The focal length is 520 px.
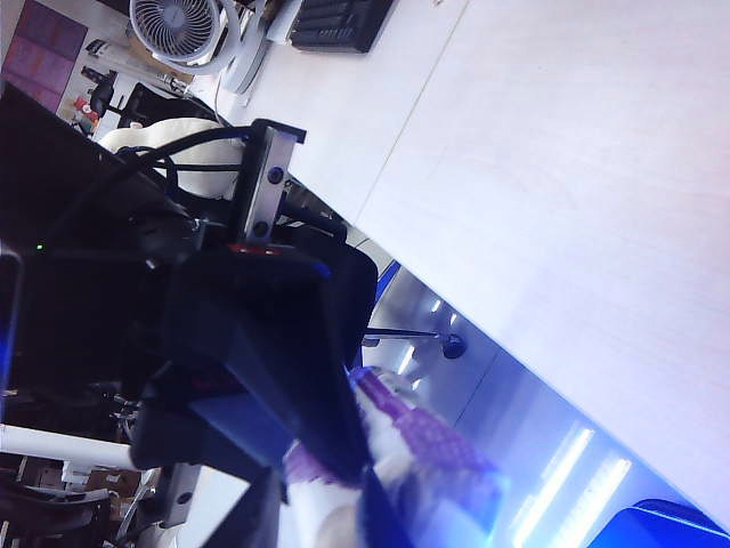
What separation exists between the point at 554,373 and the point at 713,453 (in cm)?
8.8

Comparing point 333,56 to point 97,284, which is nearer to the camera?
point 97,284

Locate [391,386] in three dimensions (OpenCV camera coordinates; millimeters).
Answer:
(6, 35, 157)

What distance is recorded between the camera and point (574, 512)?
104.9 cm

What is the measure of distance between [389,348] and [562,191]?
1.491 metres

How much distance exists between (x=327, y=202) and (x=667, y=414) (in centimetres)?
48.4

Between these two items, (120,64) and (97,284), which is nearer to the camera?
(97,284)

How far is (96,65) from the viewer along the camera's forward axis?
5.355m

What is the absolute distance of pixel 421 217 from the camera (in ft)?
1.522

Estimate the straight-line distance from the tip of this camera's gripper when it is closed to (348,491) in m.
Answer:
0.039

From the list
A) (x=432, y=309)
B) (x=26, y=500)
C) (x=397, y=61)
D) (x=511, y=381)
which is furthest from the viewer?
(x=26, y=500)

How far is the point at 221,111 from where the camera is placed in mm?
1577

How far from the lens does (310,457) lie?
0.472ft

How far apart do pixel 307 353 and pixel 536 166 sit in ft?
0.832

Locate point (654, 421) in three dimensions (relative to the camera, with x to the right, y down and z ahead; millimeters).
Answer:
(131, 69, 241)

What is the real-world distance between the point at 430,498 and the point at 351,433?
4.1 cm

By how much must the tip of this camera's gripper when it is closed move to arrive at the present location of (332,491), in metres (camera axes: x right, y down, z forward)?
(-0.001, 0.019, 0.037)

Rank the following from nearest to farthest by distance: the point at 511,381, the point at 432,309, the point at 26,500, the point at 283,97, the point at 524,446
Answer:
the point at 283,97, the point at 524,446, the point at 511,381, the point at 432,309, the point at 26,500

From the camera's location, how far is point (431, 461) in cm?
11.6

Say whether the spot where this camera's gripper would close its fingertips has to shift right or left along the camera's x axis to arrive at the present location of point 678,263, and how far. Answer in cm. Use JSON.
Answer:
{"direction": "right", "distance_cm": 16.0}

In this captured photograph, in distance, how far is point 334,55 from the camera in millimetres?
835

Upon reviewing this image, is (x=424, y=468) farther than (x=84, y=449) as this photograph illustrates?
No

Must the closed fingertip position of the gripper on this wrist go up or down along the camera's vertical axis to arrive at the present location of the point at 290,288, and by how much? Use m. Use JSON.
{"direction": "up", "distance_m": 0.031}

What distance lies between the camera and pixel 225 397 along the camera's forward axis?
7.57 inches

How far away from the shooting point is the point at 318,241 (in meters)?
1.491

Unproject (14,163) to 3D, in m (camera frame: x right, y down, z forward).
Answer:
(-0.138, -0.042, 0.200)
